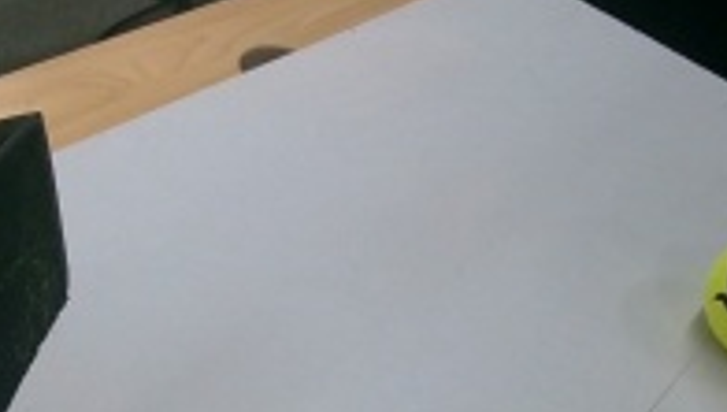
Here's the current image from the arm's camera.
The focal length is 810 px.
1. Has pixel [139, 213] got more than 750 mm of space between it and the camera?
no
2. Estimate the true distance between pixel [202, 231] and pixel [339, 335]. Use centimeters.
8.8 cm
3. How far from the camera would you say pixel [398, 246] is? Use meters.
0.412 m
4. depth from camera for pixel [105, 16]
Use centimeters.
172.4 cm
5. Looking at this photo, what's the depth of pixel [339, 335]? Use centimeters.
36.3 cm
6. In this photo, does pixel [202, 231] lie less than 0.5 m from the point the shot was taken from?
yes
